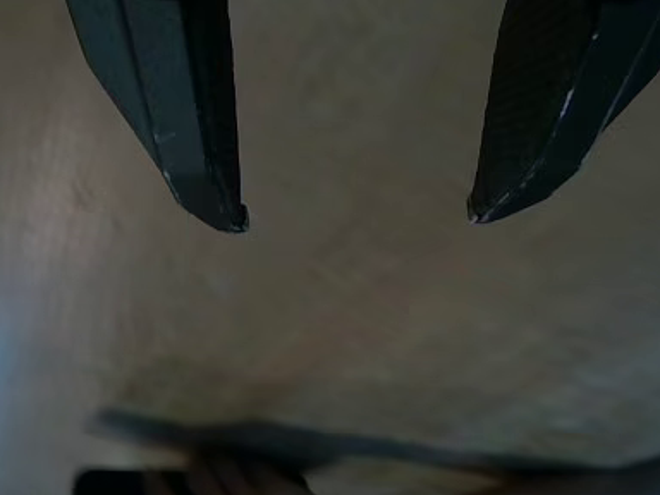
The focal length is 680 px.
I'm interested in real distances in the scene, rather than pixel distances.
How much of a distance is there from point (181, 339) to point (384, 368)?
9.5 centimetres

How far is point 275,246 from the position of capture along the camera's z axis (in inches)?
9.49

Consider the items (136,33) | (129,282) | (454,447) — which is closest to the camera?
(136,33)

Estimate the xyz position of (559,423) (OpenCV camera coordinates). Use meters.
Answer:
(0.124, 0.096, 0.374)

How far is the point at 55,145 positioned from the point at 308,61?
0.263 ft

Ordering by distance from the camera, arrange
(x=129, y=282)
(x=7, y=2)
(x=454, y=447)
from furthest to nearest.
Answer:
(x=454, y=447), (x=129, y=282), (x=7, y=2)

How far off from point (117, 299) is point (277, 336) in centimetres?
6.9

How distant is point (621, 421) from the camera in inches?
14.47

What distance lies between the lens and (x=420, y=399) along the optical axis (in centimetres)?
35.3

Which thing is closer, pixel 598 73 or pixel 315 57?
pixel 598 73

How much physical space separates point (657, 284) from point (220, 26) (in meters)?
0.219

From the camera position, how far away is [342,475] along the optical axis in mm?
467

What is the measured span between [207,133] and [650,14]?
0.150ft

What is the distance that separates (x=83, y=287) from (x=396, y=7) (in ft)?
0.557

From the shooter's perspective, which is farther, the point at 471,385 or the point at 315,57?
the point at 471,385

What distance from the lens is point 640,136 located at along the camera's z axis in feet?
0.633

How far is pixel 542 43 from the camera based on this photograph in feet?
0.269

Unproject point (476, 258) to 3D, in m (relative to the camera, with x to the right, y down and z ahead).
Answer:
(0.051, 0.004, 0.244)

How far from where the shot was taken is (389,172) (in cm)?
20.7

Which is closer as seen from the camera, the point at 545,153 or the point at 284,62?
the point at 545,153

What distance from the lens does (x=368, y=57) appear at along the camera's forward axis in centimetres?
17.2

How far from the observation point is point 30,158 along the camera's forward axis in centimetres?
20.5

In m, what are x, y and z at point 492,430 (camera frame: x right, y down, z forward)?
(0.091, 0.103, 0.385)
